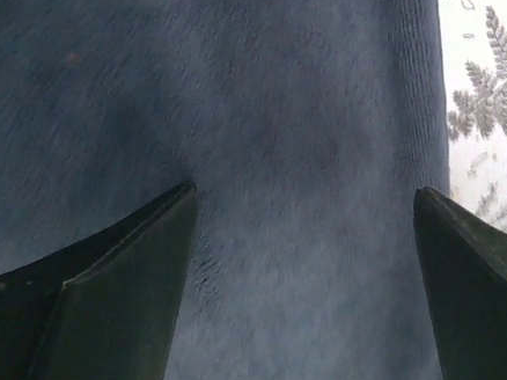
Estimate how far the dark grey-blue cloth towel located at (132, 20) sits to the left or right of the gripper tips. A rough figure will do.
left 2 in
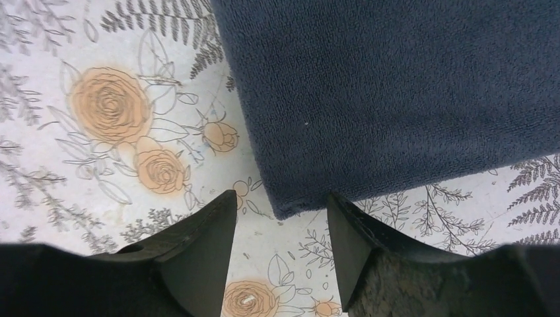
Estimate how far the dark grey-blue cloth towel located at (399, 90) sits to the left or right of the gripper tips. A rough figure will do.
right 2 in
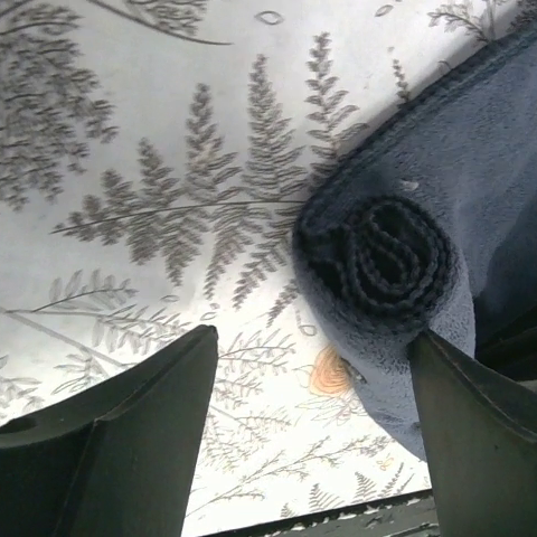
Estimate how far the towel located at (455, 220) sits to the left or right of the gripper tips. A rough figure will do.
right 2 in
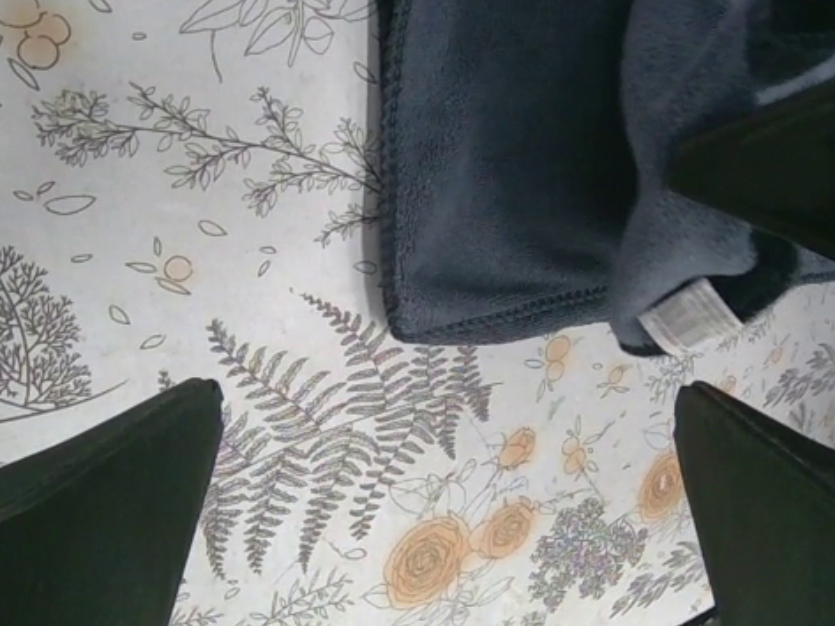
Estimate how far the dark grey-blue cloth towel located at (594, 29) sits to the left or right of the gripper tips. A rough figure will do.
right 2 in
